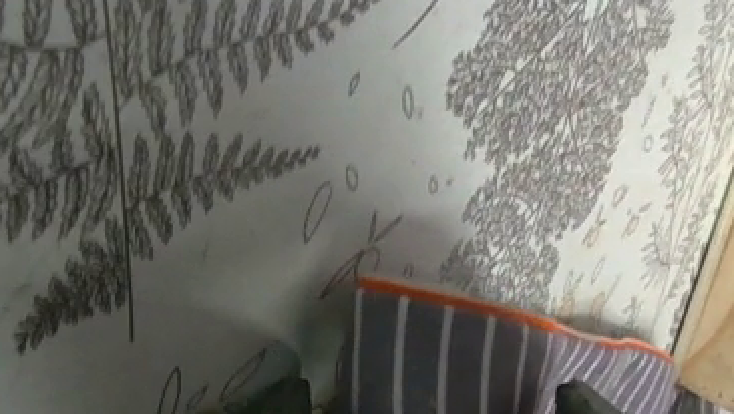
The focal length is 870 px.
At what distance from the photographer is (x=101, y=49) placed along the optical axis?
97 mm

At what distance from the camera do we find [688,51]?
231 millimetres

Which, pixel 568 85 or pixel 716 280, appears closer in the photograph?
pixel 568 85

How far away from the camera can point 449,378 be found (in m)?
0.14

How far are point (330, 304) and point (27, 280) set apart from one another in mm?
60

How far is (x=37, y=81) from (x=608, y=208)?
0.17 m

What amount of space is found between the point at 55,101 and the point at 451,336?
2.87 inches

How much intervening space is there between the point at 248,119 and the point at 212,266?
0.070ft

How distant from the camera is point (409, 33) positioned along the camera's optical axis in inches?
5.37

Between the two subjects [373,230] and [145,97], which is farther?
[373,230]

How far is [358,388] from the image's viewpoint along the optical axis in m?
0.14

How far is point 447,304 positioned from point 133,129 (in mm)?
60

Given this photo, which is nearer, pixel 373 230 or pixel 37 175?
pixel 37 175

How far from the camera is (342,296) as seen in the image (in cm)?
15.3

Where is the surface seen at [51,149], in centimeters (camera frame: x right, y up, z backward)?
(-3.4, 0.6, -9.7)

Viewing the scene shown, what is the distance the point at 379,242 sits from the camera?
154mm

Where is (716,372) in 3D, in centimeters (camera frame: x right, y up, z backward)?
(14.6, -6.9, -35.0)

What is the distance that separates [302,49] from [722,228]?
10.04 inches

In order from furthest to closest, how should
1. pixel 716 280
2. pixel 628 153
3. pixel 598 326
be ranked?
pixel 716 280 → pixel 598 326 → pixel 628 153

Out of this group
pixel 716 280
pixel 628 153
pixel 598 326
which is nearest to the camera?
pixel 628 153

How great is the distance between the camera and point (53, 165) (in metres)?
0.10

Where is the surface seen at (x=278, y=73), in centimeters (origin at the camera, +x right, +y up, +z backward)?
(-1.1, 1.7, -11.9)

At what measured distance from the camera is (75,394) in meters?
0.11
